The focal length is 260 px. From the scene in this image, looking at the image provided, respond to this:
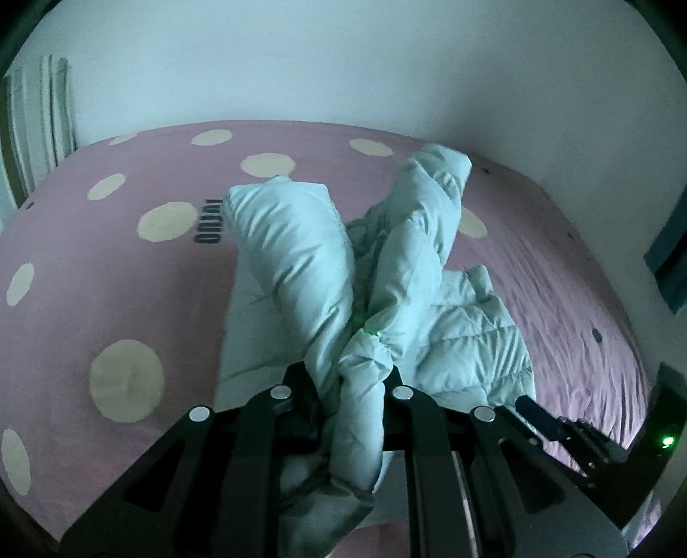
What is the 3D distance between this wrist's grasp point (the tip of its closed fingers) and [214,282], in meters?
0.197

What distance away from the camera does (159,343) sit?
20.9 cm

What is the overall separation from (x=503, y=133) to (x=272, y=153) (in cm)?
67.9

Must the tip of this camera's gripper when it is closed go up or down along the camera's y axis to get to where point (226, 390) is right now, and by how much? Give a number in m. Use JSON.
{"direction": "down", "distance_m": 0.022}

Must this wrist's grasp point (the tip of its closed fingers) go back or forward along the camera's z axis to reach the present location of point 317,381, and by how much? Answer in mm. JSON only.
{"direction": "back", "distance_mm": 45}

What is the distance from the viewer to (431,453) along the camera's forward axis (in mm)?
51

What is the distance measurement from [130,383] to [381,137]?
0.704m

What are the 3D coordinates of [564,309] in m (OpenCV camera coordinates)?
(0.383, 0.052, 0.338)

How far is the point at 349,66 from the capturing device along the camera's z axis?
47.4 centimetres

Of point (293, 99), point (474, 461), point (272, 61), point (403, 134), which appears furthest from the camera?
point (403, 134)

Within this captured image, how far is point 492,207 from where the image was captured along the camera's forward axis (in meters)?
0.493

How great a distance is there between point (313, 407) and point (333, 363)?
0.019 metres

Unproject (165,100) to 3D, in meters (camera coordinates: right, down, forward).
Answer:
(-0.454, -0.458, 0.443)

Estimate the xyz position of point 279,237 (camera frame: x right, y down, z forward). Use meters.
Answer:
(-0.027, -0.018, 0.109)

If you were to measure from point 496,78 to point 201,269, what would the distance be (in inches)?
32.63

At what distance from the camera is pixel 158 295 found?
0.787 feet

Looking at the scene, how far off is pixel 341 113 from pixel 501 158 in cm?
53.4

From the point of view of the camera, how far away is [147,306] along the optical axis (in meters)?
0.229

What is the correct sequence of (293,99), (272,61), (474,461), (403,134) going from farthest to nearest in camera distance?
(403,134), (293,99), (272,61), (474,461)

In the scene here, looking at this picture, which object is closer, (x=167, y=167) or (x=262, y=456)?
(x=262, y=456)

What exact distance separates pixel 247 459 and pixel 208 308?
228mm

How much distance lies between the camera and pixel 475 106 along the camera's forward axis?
55.6cm

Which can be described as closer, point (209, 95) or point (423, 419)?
point (423, 419)

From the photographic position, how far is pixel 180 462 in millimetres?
43

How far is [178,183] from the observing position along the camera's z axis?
36.7cm

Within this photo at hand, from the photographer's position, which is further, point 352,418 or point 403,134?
point 403,134

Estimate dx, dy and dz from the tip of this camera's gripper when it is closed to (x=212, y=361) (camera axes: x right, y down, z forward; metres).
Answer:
(-0.119, 0.040, 0.082)
